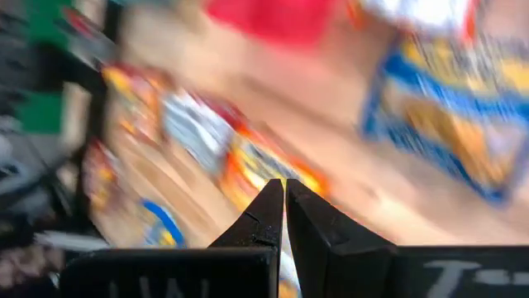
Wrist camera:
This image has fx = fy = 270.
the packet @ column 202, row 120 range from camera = 347 mm
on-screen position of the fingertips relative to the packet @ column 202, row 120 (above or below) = Below
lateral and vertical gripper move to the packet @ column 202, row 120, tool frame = Left: 89 mm and down: 32 mm
